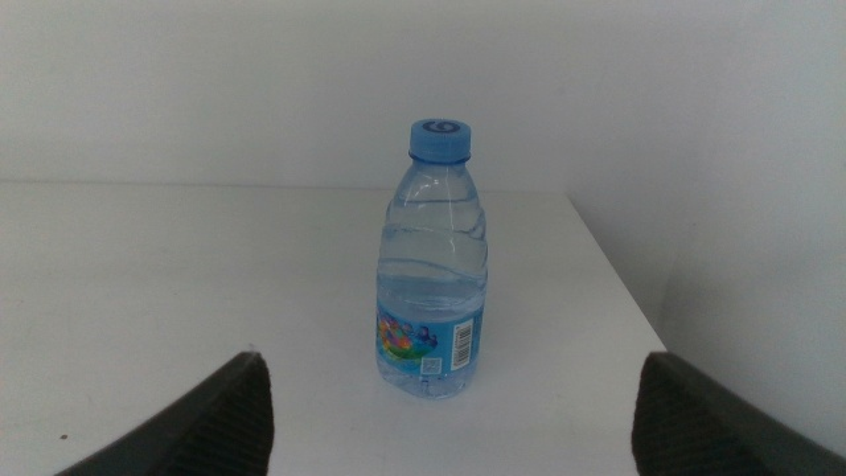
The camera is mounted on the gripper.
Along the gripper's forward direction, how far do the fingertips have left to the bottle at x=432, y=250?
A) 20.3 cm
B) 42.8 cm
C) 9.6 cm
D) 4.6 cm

A)

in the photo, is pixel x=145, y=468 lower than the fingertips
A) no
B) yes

B)

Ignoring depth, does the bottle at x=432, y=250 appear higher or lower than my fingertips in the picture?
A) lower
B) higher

B)

